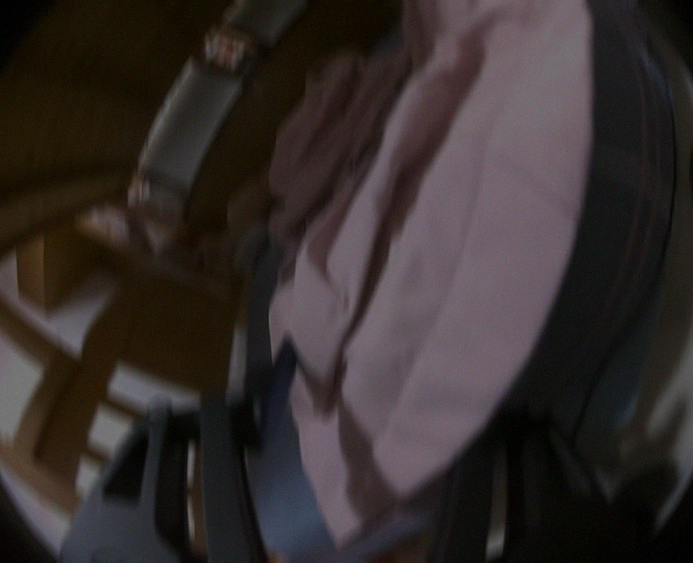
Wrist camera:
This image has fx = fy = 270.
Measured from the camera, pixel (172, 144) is 117.5 cm away.
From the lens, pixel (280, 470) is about 26.3 cm away.
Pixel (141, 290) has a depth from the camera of 69.2 cm.
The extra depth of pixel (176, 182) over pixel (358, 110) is 91.3 cm.
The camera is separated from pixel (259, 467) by 32.4 cm.
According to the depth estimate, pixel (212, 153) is 122.3 cm from the camera.
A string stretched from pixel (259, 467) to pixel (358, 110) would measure 58.1 cm.
